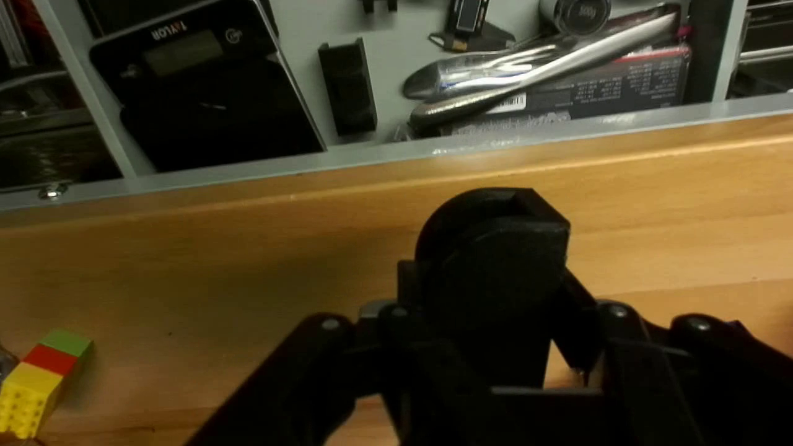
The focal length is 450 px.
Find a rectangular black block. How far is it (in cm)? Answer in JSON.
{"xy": [350, 87], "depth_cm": 40.0}
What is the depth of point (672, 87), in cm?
38.5
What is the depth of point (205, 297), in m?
0.36
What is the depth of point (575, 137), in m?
0.33
